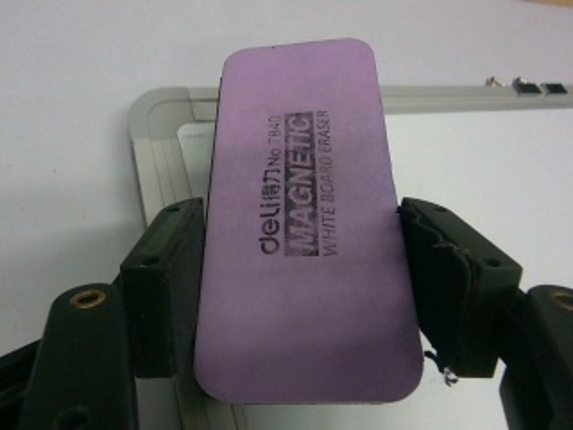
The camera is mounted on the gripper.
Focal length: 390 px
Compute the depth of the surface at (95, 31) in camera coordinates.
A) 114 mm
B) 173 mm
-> B) 173 mm
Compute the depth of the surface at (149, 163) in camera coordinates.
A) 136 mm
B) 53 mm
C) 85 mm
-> A) 136 mm
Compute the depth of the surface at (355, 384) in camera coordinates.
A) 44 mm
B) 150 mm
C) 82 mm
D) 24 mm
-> C) 82 mm
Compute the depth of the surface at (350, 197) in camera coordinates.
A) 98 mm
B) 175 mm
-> A) 98 mm
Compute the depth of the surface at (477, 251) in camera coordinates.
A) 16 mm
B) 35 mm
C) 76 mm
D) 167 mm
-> C) 76 mm
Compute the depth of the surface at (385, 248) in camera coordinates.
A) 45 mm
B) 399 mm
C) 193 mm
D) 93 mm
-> D) 93 mm
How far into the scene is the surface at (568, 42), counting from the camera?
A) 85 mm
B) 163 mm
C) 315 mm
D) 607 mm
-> C) 315 mm
